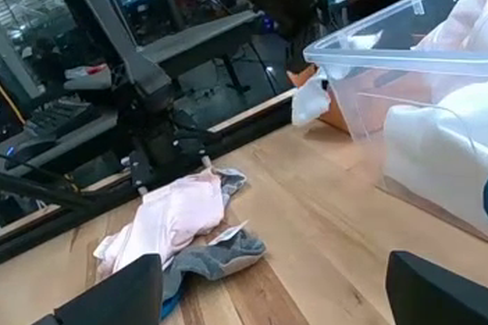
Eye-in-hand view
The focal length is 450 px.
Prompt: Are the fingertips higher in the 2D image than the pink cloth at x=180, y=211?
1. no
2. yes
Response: 1.

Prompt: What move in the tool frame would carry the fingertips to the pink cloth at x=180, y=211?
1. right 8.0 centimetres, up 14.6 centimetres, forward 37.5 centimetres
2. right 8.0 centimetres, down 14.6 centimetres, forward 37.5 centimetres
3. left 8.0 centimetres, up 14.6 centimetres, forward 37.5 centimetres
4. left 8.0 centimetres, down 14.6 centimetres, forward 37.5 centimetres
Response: 4.

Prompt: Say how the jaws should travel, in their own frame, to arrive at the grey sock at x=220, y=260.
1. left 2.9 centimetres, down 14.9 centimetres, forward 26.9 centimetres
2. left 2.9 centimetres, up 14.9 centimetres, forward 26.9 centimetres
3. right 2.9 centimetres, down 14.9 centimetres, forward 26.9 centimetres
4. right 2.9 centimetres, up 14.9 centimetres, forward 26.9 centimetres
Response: 1.

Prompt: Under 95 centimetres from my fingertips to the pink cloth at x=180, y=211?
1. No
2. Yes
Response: 2.

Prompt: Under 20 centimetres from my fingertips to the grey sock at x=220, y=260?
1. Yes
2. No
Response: 2.

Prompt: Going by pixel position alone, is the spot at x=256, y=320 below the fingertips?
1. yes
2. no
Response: 1.

